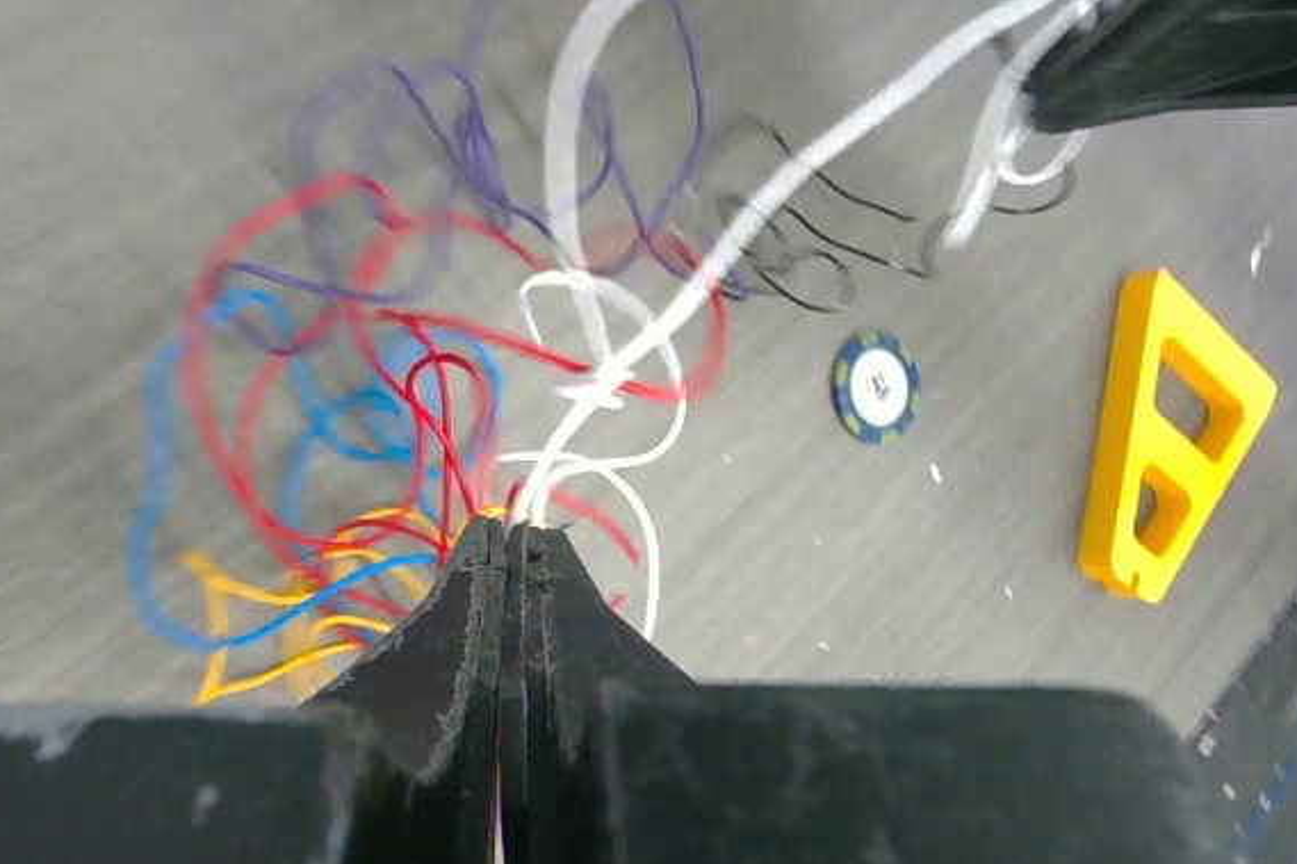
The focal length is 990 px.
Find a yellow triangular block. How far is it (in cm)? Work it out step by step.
Position in the image: (1172, 336)
Edge pixels: (1155, 601), (1203, 311)
Span in the image = √((1203 − 1155)² + (601 − 311)²) = 294 px
Physical span ≈ 12.6 cm
Depth = focal length × physical span ÷ span in the image = 990 × 12.6 ÷ 294 = 42.4 cm
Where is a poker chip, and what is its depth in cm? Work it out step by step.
Position in the image: (876, 372)
Edge pixels: (875, 333), (875, 443)
Span in the image = 443 − 333 = 110 px
Physical span ≈ 4.0 cm
Depth = focal length × physical span ÷ span in the image = 990 × 4.0 ÷ 110 = 36.0 cm
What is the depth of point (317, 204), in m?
0.273
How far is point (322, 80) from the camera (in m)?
0.274
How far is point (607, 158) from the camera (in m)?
0.312
